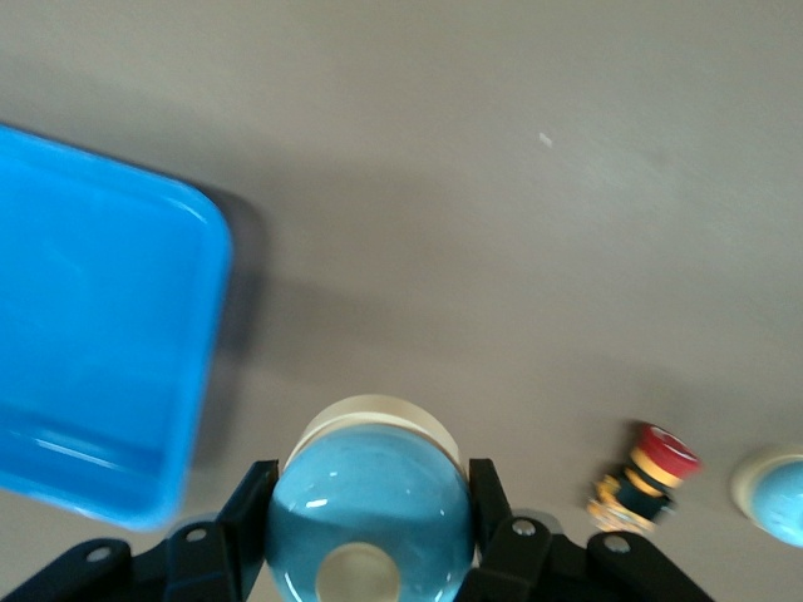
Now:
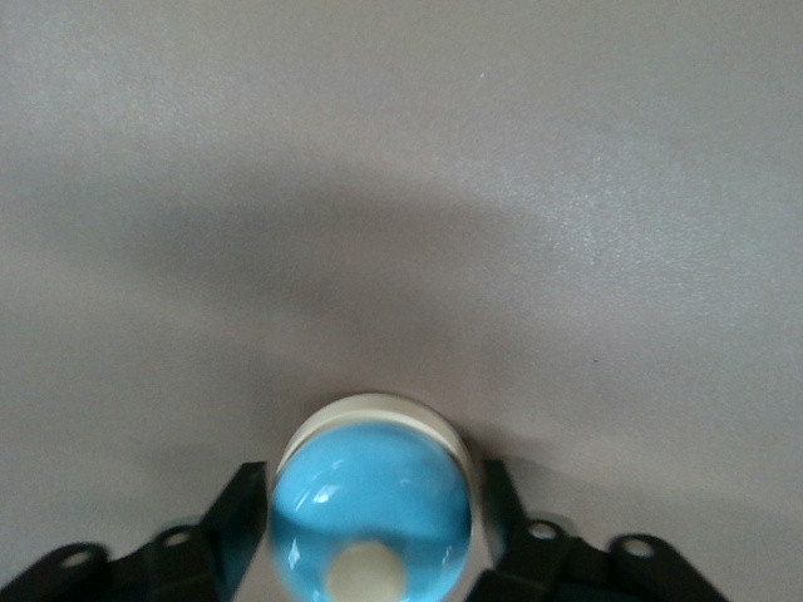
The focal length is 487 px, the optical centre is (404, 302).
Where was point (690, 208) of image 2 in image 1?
[691, 247]
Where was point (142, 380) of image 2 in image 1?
[430, 344]
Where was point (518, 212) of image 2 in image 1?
[611, 254]
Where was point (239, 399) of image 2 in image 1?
[478, 349]
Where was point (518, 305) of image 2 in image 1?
[612, 296]
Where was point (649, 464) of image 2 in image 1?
[675, 364]
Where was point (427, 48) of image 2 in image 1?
[567, 184]
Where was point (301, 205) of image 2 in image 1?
[509, 258]
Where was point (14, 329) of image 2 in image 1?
[365, 325]
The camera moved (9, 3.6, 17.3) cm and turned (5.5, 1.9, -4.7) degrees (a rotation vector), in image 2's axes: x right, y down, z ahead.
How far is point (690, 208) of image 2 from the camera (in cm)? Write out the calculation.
Match in image 1: (691, 247)
Lens distortion: small
With the camera's turn undone = (691, 247) rotated by (-5.5, -1.9, 4.7) degrees = (670, 317)
Parallax in y = 317 − 208 = 109 px
Pixels from centre = 317 − 302 = 15 px
Depth = (focal length × move down − pixels from centre × move ahead) / parallax = (487 × 3.6 − 15 × 17.3) / 109 = (1753.2 − 259.5) / 109 = 1493.7 / 109 = 13.7 cm
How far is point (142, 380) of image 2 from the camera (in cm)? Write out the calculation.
Match in image 1: (430, 344)
Lens distortion: small
With the camera's turn undone = (430, 344) rotated by (-5.5, -1.9, 4.7) degrees = (409, 393)
Parallax in x = 409 − 142 = 267 px
Pixels from centre = 409 − 404 = 5 px
Depth = (focal length × move right − pixels from centre × move ahead) / parallax = (487 × 9 − 5 × 17.3) / 267 = (4383 − 86.5) / 267 = 4296.5 / 267 = 16.1 cm
